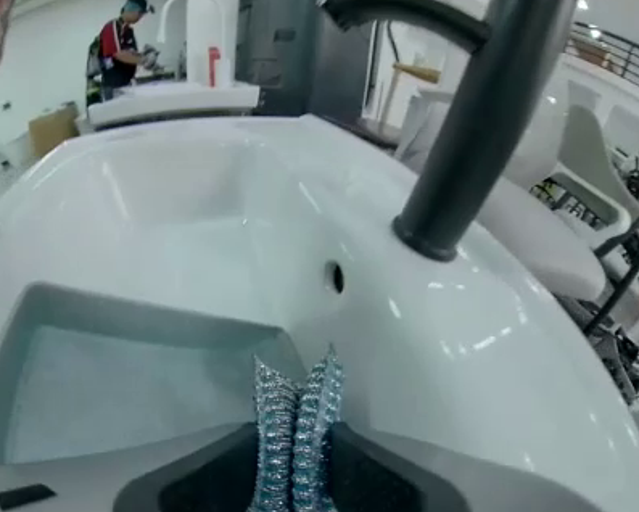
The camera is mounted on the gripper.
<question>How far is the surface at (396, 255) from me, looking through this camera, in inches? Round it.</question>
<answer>6</answer>
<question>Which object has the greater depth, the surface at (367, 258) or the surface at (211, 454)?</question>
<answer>surface at (367, 258)</answer>
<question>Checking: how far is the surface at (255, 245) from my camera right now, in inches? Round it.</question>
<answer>11</answer>
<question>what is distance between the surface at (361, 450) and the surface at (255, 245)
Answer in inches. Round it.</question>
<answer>10</answer>
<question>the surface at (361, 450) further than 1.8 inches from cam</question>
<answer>Yes.</answer>
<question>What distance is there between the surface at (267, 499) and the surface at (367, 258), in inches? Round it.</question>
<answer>5</answer>
